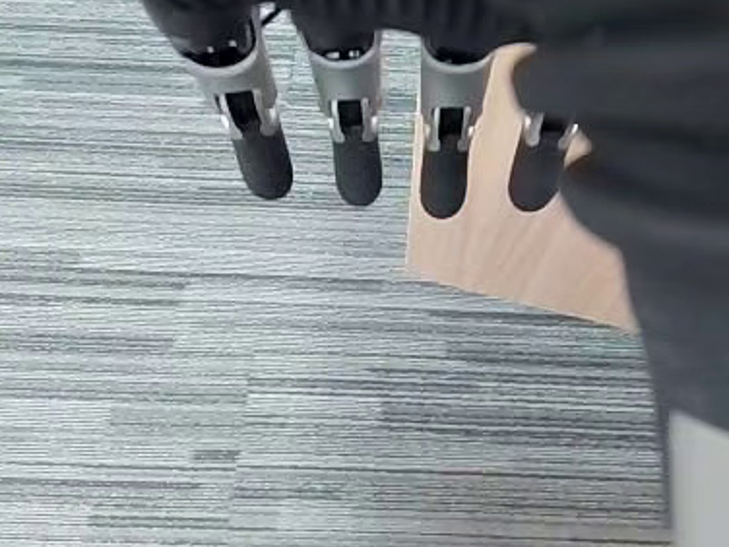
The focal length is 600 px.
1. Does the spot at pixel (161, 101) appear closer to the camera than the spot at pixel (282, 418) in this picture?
No
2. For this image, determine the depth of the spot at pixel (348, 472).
About 594 mm.
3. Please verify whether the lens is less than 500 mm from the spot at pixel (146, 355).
No
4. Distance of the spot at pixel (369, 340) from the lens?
662 mm, roughly.
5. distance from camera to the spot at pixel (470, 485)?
Close to 585 mm.
